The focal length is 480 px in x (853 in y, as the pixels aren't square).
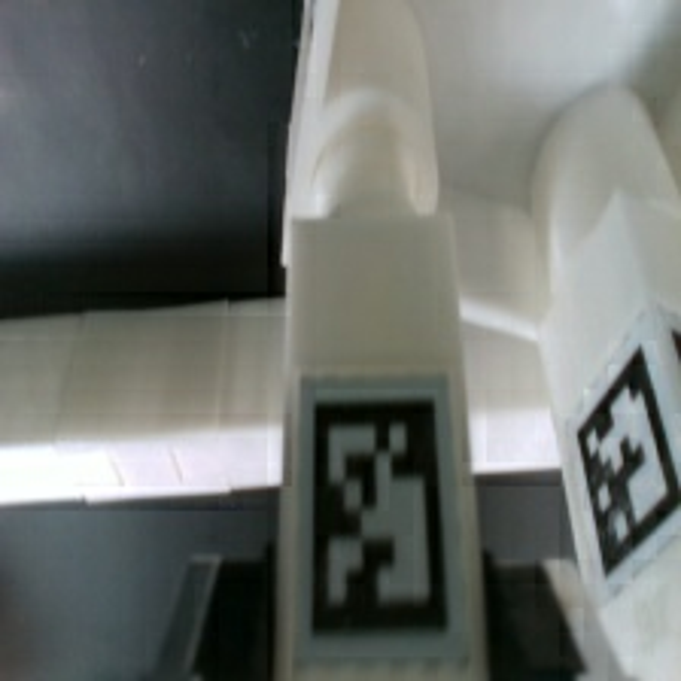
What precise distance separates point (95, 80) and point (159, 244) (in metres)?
0.04

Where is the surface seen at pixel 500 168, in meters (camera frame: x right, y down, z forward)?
(0.045, -0.027, 0.140)

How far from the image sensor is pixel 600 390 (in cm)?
10.5

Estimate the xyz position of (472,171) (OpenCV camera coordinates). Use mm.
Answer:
(37, -27, 140)

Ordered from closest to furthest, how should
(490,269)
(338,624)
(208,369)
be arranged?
(338,624)
(490,269)
(208,369)

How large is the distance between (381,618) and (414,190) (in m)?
0.05

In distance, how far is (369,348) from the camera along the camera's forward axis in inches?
2.93

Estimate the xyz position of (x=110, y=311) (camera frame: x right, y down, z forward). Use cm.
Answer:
(-8.1, -0.5, 16.7)

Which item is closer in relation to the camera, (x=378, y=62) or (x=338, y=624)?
(x=338, y=624)

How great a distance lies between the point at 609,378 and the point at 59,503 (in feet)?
0.74

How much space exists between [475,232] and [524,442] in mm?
41

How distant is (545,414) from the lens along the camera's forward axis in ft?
0.47

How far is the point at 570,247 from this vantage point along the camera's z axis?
0.388ft

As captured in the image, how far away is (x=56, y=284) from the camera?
16.2 centimetres

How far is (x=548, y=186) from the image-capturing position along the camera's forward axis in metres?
0.13

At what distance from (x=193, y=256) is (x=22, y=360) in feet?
0.20

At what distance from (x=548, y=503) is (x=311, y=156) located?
0.18 meters

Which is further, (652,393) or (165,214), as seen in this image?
(165,214)

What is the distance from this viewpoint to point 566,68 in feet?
0.41

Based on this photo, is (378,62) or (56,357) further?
(56,357)

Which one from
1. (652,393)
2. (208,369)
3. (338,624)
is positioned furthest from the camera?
(208,369)

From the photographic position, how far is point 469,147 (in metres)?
0.14

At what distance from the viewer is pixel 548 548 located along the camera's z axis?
0.25m
